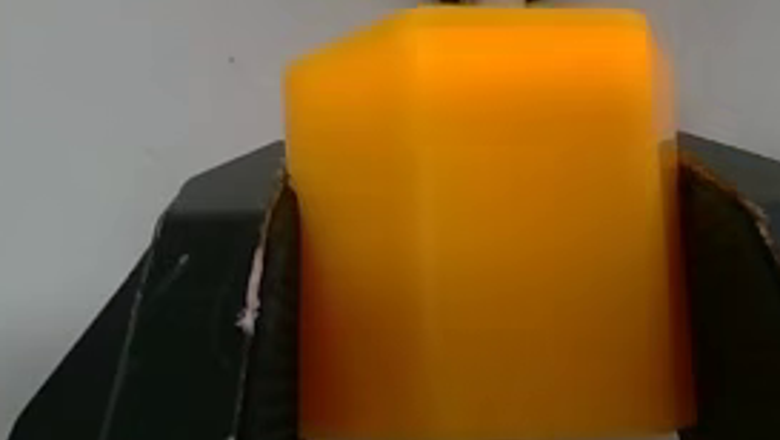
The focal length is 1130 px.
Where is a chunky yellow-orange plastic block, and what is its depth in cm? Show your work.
Position in the image: (475, 164)
Edges: (300, 234), (673, 213)
Size in pixels = √((673 - 300)² + (234 - 213)²) = 374 px
Real size ≈ 2.7 cm
Depth = focal length × real size / size in pixels = 1130 × 2.7 / 374 = 8.2 cm
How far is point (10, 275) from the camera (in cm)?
9.9
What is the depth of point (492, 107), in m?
0.078
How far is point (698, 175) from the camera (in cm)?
8.1
